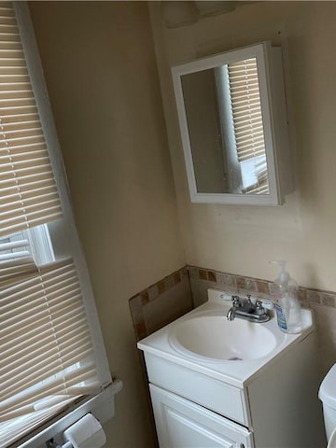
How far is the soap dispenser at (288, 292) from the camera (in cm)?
158.6
